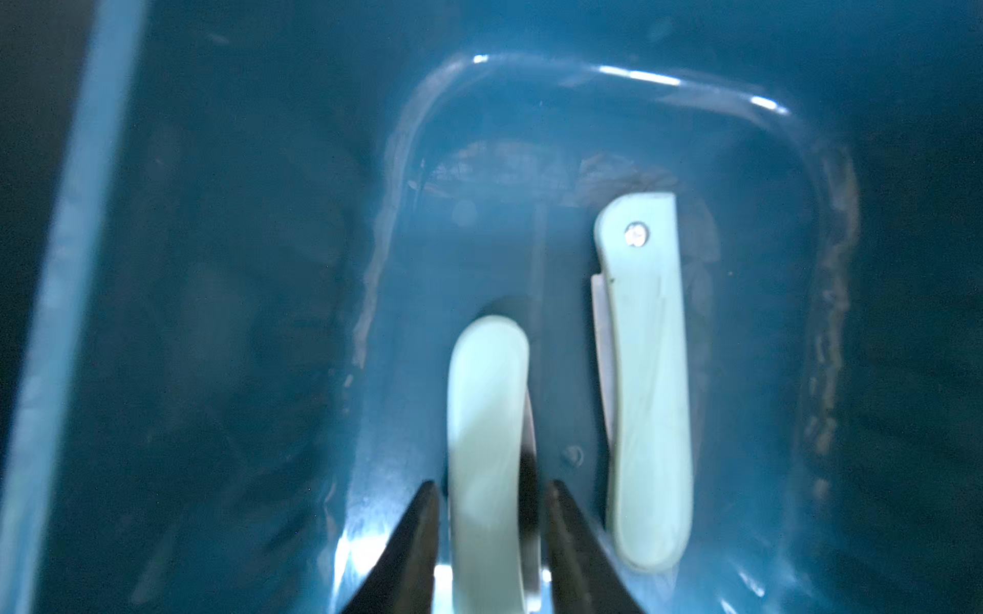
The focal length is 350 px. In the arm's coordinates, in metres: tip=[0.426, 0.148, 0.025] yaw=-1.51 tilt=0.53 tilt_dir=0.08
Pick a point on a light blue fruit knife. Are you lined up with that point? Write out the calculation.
Light blue fruit knife: at (487, 415)
Spot straight below the gripper: (490, 503)
Error right in the image ≈ -0.002 m
Error up in the image ≈ 0.023 m
Image right, in the arm's axes = (cos(yaw), sin(yaw)) = (cos(-1.51), sin(-1.51)) = (0.061, -0.998)
Image up, in the arm's axes = (-sin(yaw), cos(yaw)) = (0.998, 0.061)
Move = error right × image right + error up × image up = -0.002 × (0.061, -0.998) + 0.023 × (0.998, 0.061) = (0.023, 0.003) m
Goal = tip + move = (0.426, 0.148) + (0.023, 0.003) = (0.449, 0.151) m
Length of the move = √(0.023² + 0.003²) = 0.023 m
Lined up (within 0.02 m)? 0.023 ≥ 0.02, so no
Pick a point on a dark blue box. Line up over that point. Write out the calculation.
Dark blue box: at (213, 266)
Spot straight below the gripper: (490, 503)
Error right in the image ≈ -0.047 m
Error up in the image ≈ 0.054 m
Image right, in the arm's axes = (cos(yaw), sin(yaw)) = (cos(-1.51), sin(-1.51)) = (0.061, -0.998)
Image up, in the arm's axes = (-sin(yaw), cos(yaw)) = (0.998, 0.061)
Move = error right × image right + error up × image up = -0.047 × (0.061, -0.998) + 0.054 × (0.998, 0.061) = (0.051, 0.050) m
Goal = tip + move = (0.426, 0.148) + (0.051, 0.050) = (0.477, 0.198) m
Length of the move = √(0.051² + 0.050²) = 0.071 m
Lined up before moving (within 0.02 m)? 0.071 ≥ 0.02, so no
